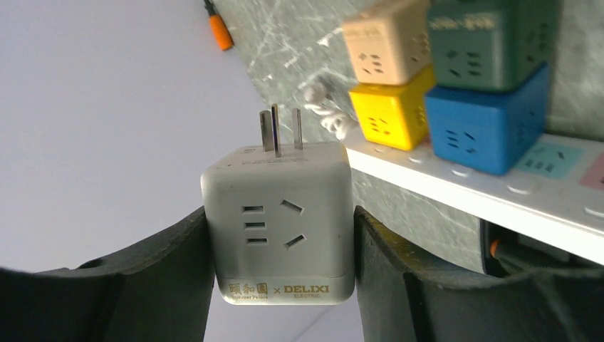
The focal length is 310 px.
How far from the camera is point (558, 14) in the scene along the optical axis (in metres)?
0.191

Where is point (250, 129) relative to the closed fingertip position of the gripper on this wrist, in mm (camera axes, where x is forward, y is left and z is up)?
(505, 102, 110)

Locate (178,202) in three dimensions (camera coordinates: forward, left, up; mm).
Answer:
(594, 238, -58)

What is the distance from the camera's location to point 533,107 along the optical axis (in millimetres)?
209

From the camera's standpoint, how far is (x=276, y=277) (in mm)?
115

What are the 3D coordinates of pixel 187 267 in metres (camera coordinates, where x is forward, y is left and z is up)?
(0.097, 0.036, -0.030)

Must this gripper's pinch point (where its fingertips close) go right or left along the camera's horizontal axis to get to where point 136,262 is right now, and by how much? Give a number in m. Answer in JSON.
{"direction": "left", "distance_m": 0.035}

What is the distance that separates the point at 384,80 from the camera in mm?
266

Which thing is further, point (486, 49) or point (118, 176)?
point (118, 176)

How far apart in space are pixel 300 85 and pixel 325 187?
16.52 inches

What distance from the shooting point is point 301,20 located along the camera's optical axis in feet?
1.321

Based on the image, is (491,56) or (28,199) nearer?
(491,56)

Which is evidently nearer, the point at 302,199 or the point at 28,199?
the point at 302,199

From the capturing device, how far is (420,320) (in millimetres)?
64

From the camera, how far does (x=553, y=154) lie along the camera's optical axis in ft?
0.708

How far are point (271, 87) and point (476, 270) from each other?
0.448 m

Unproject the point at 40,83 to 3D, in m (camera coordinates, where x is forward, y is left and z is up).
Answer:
(0.490, 0.421, 0.144)

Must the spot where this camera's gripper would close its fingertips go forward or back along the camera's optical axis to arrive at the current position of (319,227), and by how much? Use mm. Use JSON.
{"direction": "back", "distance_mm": 40}

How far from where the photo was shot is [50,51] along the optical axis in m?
0.495

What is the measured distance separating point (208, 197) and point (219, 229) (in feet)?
0.041

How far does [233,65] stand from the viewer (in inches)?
24.91

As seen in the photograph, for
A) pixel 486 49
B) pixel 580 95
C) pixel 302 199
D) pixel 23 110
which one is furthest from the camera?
pixel 23 110

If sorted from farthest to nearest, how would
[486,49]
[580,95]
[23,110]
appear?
[23,110] → [580,95] → [486,49]

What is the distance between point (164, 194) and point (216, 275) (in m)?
0.513

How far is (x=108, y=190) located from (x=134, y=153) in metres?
0.078

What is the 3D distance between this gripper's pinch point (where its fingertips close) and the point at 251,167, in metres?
0.044

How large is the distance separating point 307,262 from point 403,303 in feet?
0.147
